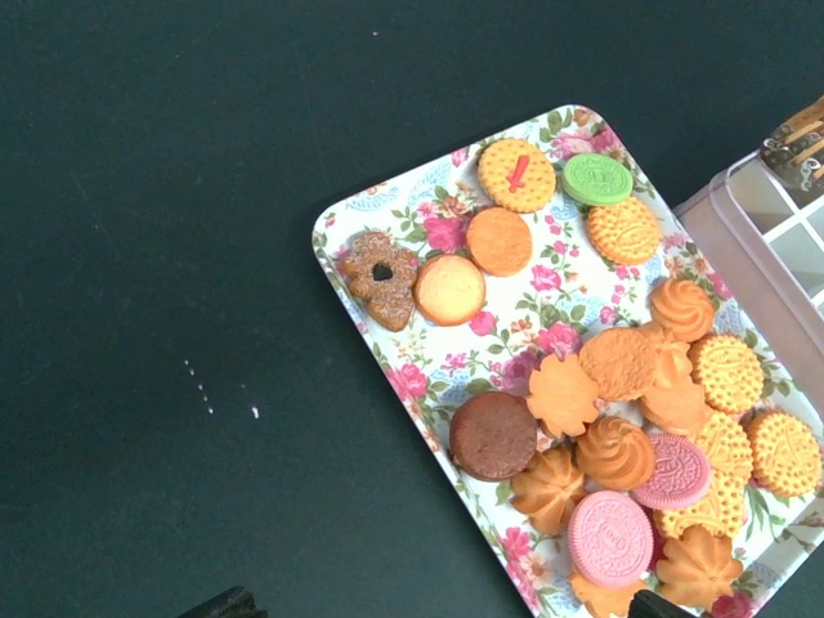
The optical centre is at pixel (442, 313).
Question: Estimate the offset from the camera to the cookies in centimeters, expressed along x right, y down, z forward.
Answer: (8.7, 6.4, 28.6)

